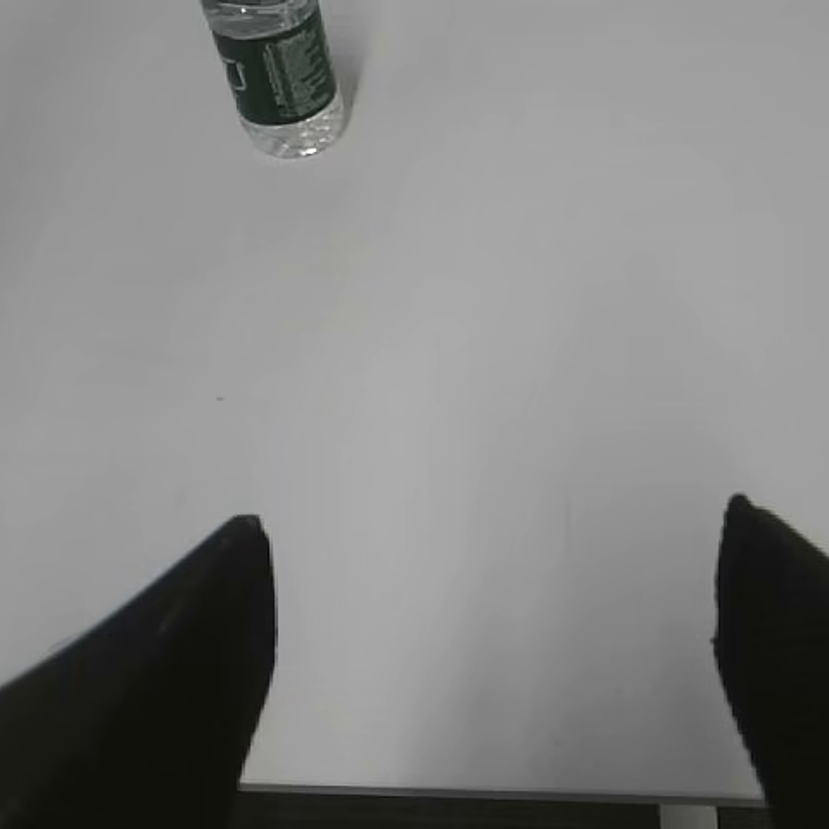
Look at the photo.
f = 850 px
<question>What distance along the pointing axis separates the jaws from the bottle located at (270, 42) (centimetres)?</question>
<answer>37.4 centimetres</answer>
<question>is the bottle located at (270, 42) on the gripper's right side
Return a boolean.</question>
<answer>false</answer>
